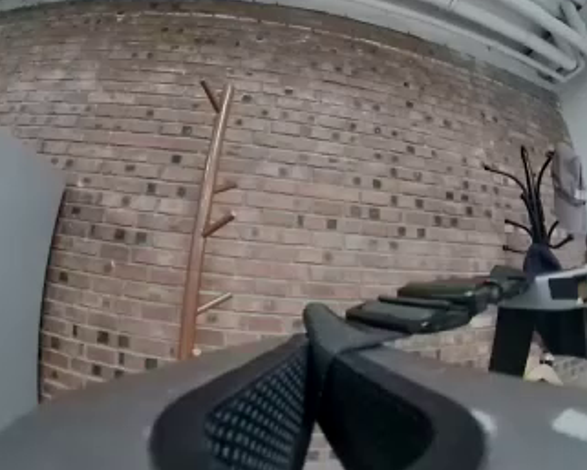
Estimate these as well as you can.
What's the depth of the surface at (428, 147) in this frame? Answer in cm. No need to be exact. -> 107 cm
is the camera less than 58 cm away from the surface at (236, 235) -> No
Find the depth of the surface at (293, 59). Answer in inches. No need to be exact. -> 42 in
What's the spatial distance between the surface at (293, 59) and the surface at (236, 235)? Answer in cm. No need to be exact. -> 80 cm
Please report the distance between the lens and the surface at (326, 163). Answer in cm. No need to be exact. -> 99 cm
